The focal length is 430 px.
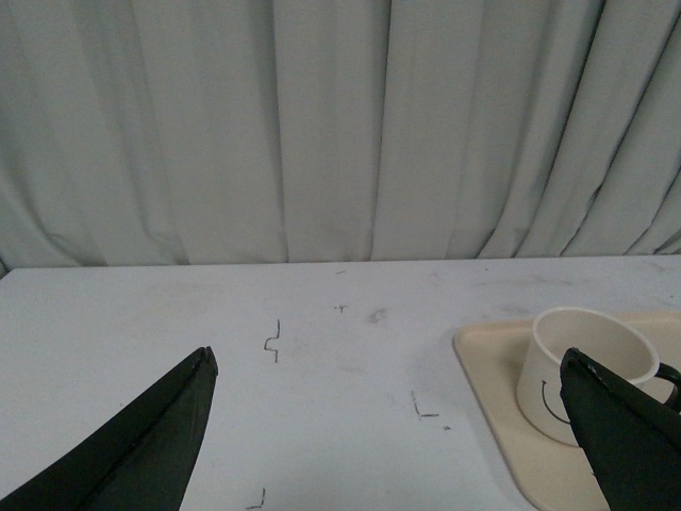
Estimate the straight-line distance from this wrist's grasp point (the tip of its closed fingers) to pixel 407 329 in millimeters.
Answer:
409

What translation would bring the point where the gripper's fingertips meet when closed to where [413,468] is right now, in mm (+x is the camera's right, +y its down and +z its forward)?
(51, 149, 247)

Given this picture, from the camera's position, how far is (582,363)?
0.093 meters

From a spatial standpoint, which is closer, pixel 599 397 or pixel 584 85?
pixel 599 397

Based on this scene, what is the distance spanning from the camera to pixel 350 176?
1.737ft

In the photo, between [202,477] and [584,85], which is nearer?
[202,477]

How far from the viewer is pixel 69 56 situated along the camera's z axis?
0.432m

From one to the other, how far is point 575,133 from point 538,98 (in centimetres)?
7.0

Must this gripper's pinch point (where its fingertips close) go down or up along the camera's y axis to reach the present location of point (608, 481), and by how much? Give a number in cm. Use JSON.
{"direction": "down", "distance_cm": 2.3}

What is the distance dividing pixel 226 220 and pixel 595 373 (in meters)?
0.524

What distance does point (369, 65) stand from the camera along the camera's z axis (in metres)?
0.454

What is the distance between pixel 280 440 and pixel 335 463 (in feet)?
0.176

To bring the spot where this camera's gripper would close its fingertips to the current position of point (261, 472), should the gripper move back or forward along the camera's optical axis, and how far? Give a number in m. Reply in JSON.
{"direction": "forward", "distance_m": 0.245}

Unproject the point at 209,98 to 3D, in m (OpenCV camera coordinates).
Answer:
(-0.144, -0.180, 0.464)

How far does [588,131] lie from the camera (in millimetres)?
508

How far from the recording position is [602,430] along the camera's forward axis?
0.086 metres

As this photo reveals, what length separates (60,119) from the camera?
1.530 feet

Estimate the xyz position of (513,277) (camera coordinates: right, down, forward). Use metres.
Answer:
(0.244, 0.021, 0.598)

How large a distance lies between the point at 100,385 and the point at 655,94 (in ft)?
2.264

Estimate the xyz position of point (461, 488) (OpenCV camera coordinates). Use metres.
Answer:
(0.096, 0.179, 0.334)

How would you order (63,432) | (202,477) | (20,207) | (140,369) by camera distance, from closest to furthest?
(202,477) → (63,432) → (140,369) → (20,207)

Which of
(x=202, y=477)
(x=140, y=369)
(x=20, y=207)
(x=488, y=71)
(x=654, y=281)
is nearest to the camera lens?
(x=202, y=477)

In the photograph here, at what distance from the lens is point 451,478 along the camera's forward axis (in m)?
0.341

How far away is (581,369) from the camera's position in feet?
0.303

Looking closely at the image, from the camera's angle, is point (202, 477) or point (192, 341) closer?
point (202, 477)

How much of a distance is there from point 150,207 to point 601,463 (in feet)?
1.860

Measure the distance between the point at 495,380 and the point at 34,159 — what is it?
1.922ft
